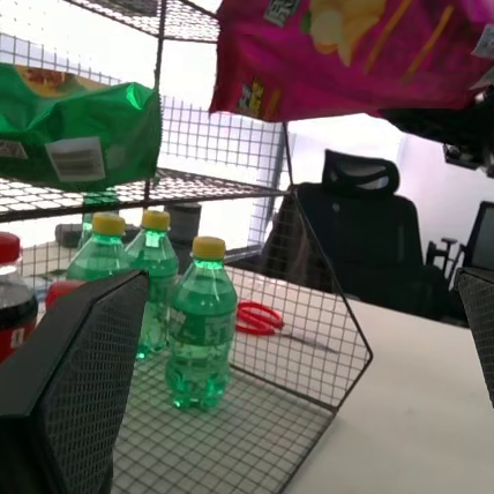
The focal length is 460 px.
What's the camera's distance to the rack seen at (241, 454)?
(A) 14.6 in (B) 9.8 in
(A) 14.6 in
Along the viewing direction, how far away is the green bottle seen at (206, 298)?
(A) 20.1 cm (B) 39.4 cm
(B) 39.4 cm
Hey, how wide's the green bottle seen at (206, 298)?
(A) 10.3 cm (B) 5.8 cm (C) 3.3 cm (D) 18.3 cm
(B) 5.8 cm
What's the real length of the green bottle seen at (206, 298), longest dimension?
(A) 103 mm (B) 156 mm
(B) 156 mm
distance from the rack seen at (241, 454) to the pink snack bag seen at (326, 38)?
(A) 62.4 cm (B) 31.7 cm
(B) 31.7 cm
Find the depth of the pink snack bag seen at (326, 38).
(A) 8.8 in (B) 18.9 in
(A) 8.8 in
